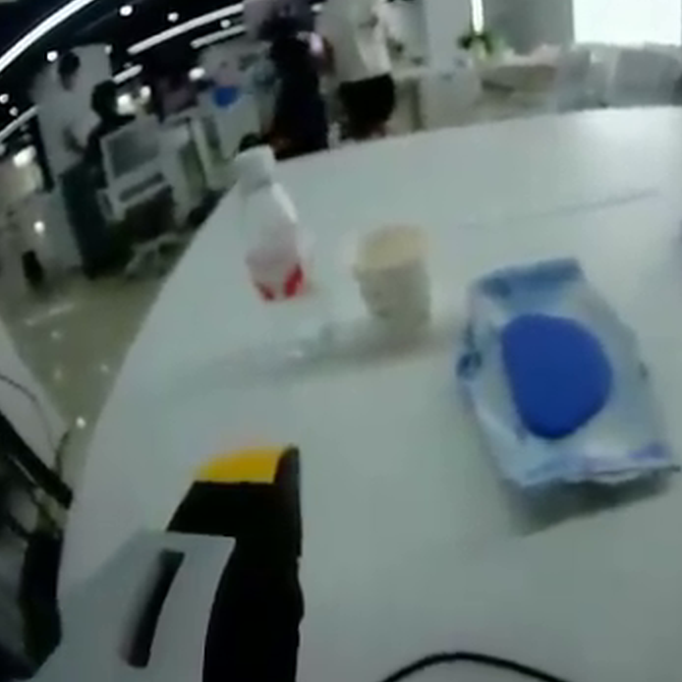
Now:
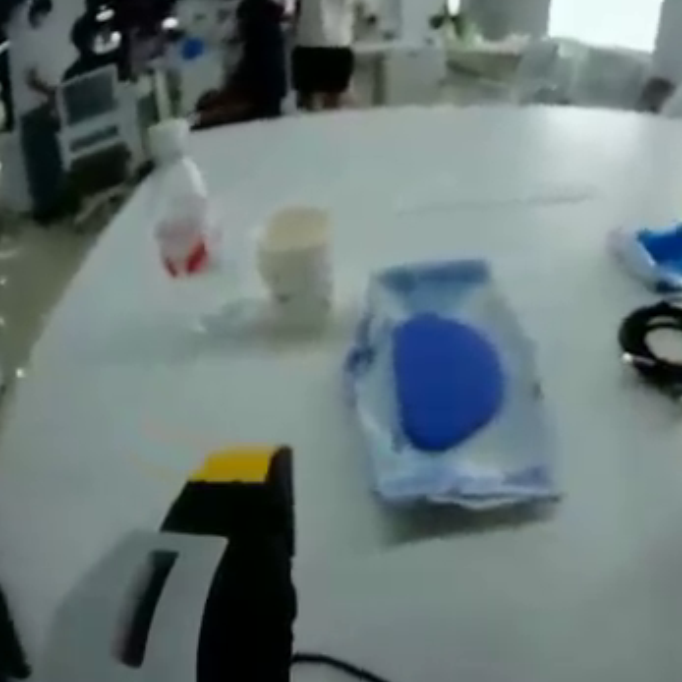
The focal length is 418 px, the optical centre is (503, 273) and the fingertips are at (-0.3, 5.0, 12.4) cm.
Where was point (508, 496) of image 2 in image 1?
[635, 470]
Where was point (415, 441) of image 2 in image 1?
[537, 432]
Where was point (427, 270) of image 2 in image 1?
[522, 272]
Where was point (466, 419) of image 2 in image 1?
[582, 406]
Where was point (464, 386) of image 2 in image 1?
[575, 376]
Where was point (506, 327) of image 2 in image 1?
[604, 318]
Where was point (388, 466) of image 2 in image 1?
[515, 458]
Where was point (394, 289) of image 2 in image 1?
[491, 295]
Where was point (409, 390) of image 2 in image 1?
[523, 386]
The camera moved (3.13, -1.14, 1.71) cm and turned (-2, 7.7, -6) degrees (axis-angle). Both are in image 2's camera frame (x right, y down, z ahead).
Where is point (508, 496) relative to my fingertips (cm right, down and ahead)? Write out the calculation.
Same point in image 1: (635, 470)
Lens distortion: too large to triangulate
Estimated depth ≈ 20.4 cm
Right of the camera ≈ 0.3 cm
Down from the camera ≈ 12.1 cm
Offset = (right, down, depth) - fingertips = (0.3, 12.1, 20.4) - (-0.3, 5.0, 12.4) = (0.6, 7.1, 8.0) cm
Between the fingers? no
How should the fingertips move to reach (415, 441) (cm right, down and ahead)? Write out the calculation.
Same point in image 1: (537, 432)
Lens distortion: too large to triangulate
Estimated depth ≈ 23.5 cm
Right of the camera ≈ -5.3 cm
Down from the camera ≈ 10.2 cm
Offset = (right, down, depth) - fingertips = (-5.3, 10.2, 23.5) - (-0.3, 5.0, 12.4) = (-5.0, 5.2, 11.1) cm
Between the fingers? no
